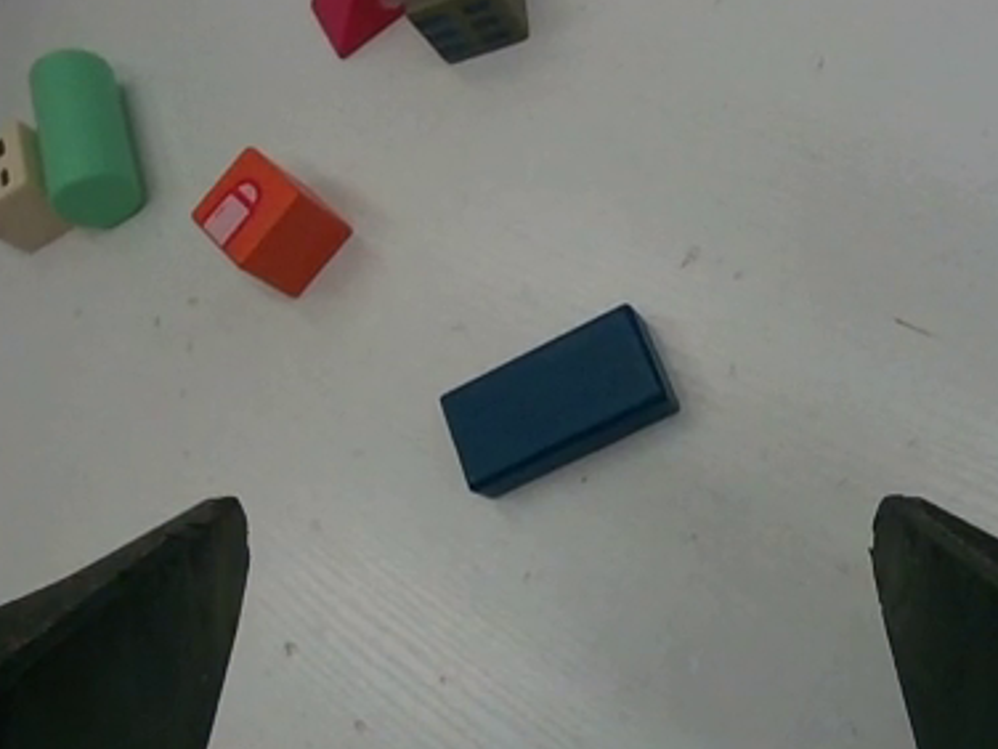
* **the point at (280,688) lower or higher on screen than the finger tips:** lower
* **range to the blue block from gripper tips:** 4.8 inches
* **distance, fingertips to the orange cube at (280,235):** 7.5 inches
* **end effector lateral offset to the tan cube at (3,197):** 7.6 inches to the left
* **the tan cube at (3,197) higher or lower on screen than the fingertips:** higher
